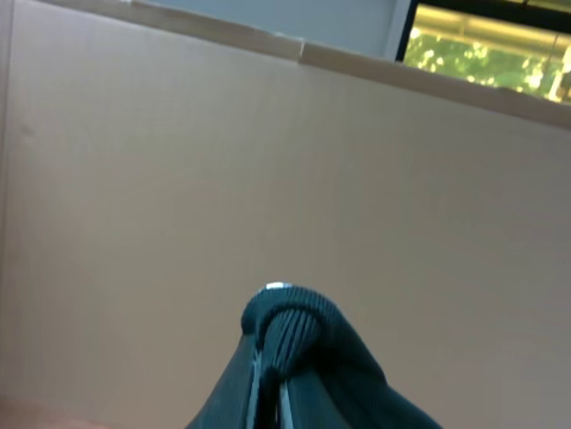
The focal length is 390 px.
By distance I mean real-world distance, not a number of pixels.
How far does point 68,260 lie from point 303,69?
52.8 centimetres

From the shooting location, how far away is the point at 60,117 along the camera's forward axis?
62.4 cm

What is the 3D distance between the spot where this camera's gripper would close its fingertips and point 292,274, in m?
0.568

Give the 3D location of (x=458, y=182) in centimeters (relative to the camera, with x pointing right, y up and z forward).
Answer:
(26.8, 4.9, 60.4)

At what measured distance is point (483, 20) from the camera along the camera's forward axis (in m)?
2.418

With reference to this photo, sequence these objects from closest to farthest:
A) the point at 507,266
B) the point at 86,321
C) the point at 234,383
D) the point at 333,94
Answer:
the point at 234,383
the point at 333,94
the point at 507,266
the point at 86,321

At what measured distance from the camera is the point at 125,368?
2.404ft

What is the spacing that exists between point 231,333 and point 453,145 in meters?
0.488

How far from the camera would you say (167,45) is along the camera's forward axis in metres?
0.584

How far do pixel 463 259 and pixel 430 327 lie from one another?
131mm

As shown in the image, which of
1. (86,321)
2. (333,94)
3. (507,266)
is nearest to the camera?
(333,94)

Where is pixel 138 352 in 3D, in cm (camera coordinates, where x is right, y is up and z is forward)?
(-27.9, -26.1, 72.2)

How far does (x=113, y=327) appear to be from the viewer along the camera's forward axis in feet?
2.336

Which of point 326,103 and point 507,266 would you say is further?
point 507,266

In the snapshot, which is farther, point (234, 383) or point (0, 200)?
point (0, 200)

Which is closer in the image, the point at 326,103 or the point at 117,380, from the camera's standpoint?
the point at 326,103

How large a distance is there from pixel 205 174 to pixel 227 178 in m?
0.038

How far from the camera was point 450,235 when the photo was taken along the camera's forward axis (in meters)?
0.625

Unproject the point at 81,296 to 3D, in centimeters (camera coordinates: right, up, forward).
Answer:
(-37.8, -15.1, 70.1)

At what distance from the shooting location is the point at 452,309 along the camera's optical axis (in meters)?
0.656

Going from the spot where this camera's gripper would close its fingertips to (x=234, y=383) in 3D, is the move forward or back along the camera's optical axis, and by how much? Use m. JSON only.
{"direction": "back", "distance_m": 0.027}

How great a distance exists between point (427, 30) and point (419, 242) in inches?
89.34

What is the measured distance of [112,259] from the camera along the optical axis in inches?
26.72

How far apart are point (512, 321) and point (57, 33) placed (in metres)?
0.874

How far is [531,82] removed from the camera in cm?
249.7

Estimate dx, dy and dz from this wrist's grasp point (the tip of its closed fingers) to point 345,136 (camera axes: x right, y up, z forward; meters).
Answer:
(0.096, 0.154, 0.504)

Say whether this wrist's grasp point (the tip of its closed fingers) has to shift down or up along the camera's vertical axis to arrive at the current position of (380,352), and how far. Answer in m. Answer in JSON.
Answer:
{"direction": "down", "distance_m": 0.208}
